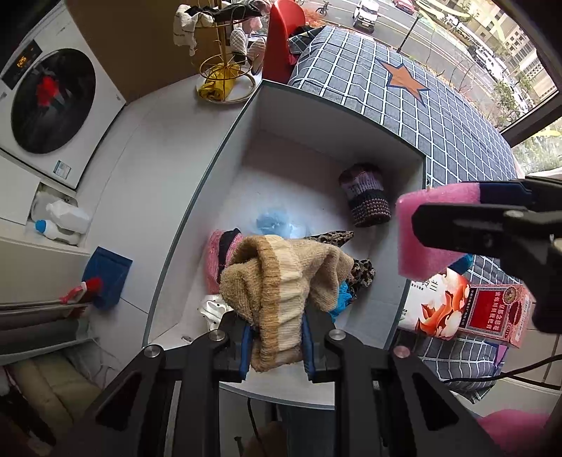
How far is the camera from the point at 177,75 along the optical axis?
0.863 m

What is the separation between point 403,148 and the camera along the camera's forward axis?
202mm

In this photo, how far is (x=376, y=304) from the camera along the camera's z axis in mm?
210

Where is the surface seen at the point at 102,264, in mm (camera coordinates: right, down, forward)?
(-773, 109, 730)

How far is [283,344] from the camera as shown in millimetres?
84

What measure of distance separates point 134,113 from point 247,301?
4.385ft

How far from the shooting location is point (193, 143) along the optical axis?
873 mm

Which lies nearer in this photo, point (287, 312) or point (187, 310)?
point (287, 312)

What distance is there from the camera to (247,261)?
97 millimetres

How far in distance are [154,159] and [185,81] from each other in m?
0.546

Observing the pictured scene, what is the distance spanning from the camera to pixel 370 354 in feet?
0.228

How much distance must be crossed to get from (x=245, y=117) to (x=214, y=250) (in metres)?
0.142

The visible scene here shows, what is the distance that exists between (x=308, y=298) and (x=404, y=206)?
69mm

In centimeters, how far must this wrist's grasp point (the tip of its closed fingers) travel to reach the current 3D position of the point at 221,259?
10.3

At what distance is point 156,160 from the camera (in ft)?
2.774

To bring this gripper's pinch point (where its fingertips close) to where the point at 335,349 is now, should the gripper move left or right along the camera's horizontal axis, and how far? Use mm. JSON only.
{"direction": "right", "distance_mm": 23}

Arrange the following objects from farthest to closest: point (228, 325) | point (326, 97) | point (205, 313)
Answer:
point (326, 97) → point (205, 313) → point (228, 325)

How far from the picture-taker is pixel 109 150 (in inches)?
32.54

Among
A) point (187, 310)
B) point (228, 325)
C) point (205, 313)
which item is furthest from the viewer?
point (187, 310)

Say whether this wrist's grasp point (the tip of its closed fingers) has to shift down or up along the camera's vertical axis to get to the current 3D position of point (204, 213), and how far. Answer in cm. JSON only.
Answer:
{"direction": "up", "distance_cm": 6.0}

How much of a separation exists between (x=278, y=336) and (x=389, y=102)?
0.453 metres

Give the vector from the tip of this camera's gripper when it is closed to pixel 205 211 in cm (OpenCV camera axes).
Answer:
(-6.8, -6.2, 7.0)

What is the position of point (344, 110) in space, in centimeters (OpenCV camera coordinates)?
(7.2, -13.7, 19.3)

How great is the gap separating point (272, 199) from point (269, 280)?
0.191 metres

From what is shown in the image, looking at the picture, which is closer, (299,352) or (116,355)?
(299,352)

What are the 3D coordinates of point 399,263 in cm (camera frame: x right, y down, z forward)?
(6.6, 1.3, 10.1)
